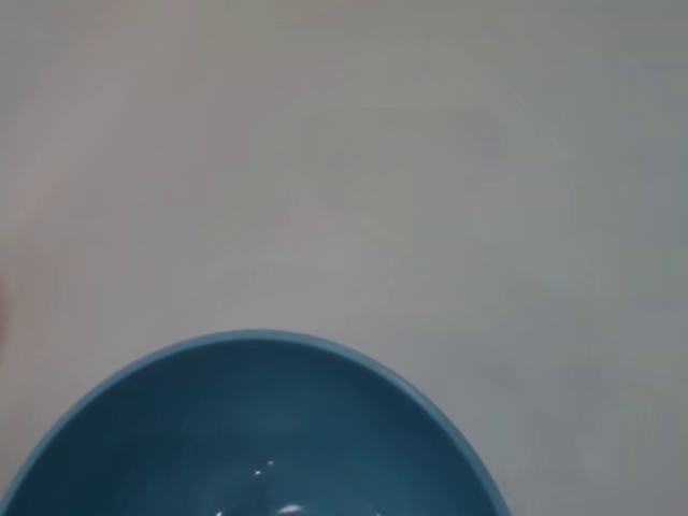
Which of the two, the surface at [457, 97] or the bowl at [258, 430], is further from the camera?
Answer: The surface at [457, 97]
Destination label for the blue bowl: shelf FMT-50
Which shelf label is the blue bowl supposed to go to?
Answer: Shelf FMT-50
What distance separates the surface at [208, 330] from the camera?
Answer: 29.7 centimeters
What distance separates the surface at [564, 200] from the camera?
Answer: 29.3 centimeters
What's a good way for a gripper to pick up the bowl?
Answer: Pinch the rim gently with one finger inside and one outside, and keep it level in case there is anything in it.
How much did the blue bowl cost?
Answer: I can't tell the bowl's price from a photo.
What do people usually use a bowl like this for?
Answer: It is normally used for holding, serving or mixing food.
